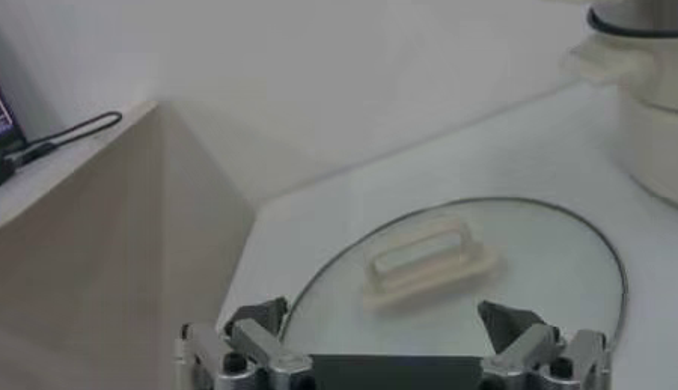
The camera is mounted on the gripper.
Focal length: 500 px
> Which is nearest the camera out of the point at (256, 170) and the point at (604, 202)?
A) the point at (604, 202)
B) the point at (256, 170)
A) the point at (604, 202)
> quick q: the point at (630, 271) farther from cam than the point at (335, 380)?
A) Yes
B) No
A) Yes
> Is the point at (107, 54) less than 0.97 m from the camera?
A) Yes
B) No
A) Yes
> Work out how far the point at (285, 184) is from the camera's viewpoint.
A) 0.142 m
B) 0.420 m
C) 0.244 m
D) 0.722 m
D) 0.722 m
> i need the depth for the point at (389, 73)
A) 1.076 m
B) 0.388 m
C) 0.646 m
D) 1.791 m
C) 0.646 m
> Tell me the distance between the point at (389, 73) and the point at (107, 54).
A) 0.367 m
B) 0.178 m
A) 0.367 m
